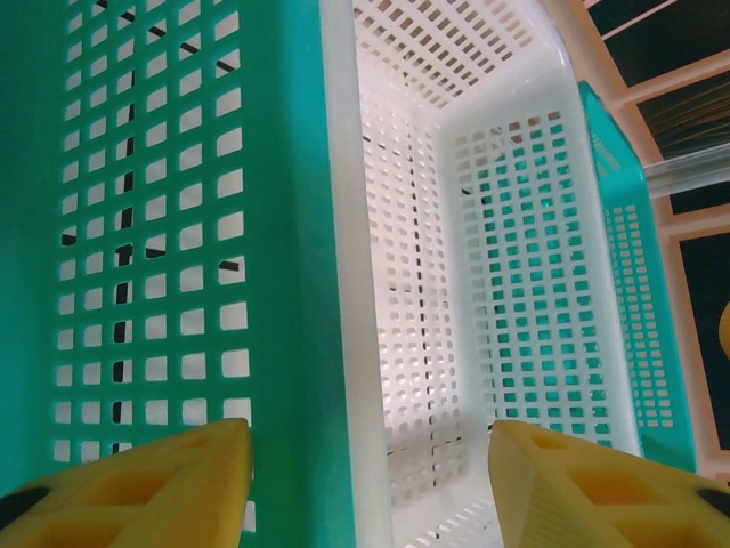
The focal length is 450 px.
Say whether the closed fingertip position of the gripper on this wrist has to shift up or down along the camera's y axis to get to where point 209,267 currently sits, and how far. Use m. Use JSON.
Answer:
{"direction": "up", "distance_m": 0.036}

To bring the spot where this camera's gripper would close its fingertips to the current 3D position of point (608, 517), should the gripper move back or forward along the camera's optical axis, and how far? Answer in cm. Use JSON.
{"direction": "back", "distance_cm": 3.5}

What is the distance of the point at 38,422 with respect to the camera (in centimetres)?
14.1

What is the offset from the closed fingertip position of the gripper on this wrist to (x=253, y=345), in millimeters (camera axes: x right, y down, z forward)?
(-26, -18, 10)

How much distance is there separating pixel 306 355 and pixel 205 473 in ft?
0.11

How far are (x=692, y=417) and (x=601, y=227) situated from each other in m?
0.53

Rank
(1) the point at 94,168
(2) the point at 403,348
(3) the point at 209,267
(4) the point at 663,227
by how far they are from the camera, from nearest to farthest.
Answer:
(3) the point at 209,267, (1) the point at 94,168, (2) the point at 403,348, (4) the point at 663,227

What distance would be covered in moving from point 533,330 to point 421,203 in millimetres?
120

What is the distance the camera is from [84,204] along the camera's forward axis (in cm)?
14.5

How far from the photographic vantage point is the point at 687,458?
466 millimetres

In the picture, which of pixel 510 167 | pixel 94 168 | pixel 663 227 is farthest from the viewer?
pixel 663 227

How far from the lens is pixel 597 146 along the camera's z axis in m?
0.44

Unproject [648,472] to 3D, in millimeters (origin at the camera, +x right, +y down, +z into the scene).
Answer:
(44, 30, 69)

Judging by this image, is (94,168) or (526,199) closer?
(94,168)

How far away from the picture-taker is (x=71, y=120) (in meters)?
0.15

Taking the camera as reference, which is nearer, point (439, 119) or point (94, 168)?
point (94, 168)

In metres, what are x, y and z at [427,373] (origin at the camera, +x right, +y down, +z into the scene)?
(0.043, 0.066, 0.305)

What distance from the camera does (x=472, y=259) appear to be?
34.4 centimetres

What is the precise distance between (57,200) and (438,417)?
0.812 ft

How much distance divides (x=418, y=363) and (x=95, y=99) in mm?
225

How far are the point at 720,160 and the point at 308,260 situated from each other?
0.79m

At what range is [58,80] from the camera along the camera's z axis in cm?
15.2

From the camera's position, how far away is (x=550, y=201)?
12.80 inches

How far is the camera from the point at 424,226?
0.33 meters

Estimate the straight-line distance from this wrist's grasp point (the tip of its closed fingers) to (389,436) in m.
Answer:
0.18

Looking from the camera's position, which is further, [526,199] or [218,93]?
[526,199]

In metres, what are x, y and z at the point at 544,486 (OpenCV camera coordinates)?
(0.028, 0.032, 0.069)
